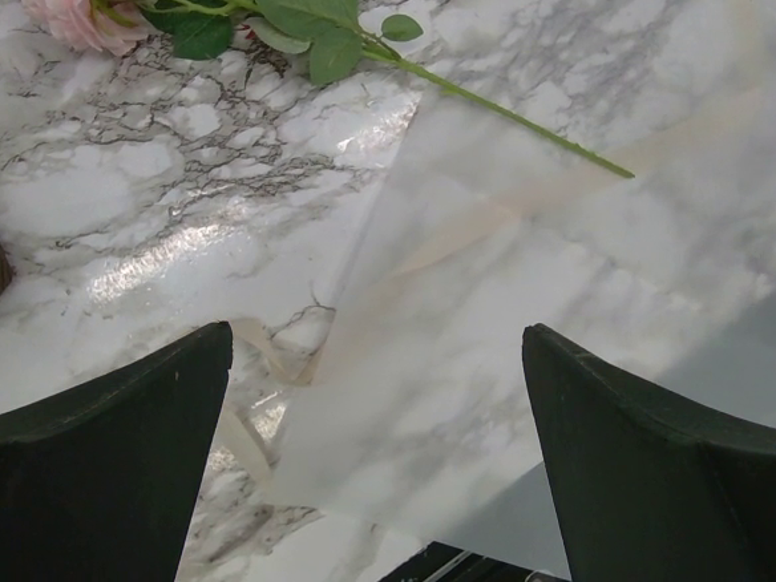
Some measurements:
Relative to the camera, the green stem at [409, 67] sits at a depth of 15 inches.
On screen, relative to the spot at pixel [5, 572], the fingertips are higher.
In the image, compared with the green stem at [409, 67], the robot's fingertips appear lower.
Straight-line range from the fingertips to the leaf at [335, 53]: 10 inches.
